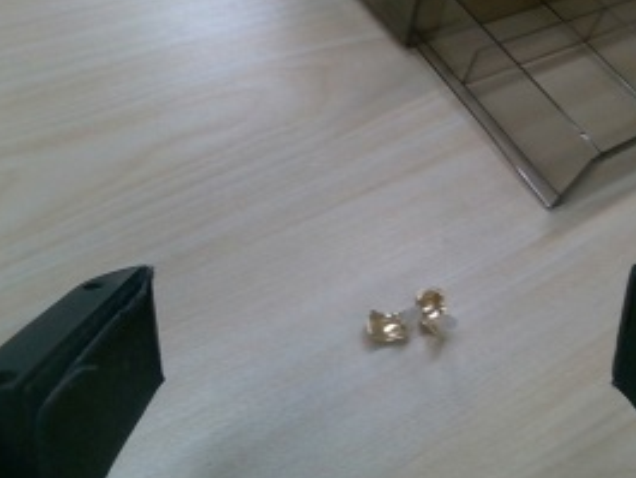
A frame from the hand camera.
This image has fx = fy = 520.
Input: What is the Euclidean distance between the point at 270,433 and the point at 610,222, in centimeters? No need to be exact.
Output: 14 cm
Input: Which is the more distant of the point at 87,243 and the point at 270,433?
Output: the point at 87,243
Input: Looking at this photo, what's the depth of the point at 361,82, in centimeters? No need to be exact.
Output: 22 cm
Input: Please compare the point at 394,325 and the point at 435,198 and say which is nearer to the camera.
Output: the point at 394,325
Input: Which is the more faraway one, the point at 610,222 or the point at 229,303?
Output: the point at 610,222
